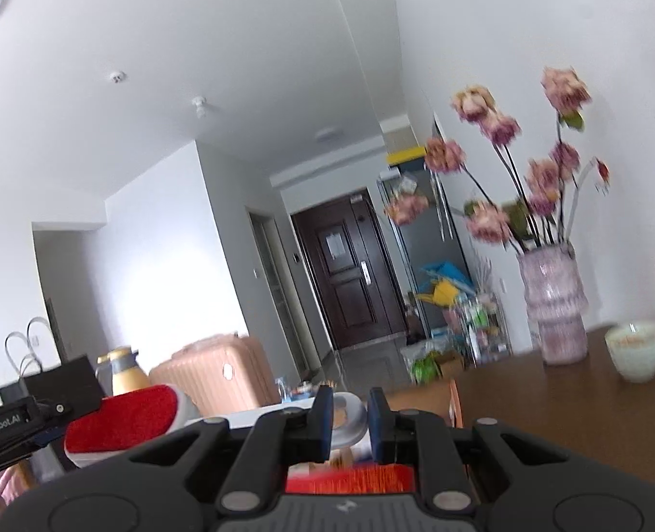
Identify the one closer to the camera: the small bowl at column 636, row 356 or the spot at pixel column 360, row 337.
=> The small bowl at column 636, row 356 is closer to the camera.
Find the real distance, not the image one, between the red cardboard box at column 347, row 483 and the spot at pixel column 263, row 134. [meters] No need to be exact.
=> 3.6 m
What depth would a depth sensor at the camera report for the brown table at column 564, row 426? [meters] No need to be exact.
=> It's roughly 0.4 m from the lens.
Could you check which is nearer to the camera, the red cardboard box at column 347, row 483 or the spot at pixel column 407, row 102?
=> That's the red cardboard box at column 347, row 483.
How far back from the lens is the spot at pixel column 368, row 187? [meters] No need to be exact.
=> The camera is 4.9 m from the spot at pixel column 368, row 187.
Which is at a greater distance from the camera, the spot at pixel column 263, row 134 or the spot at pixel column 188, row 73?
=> The spot at pixel column 263, row 134 is more distant.
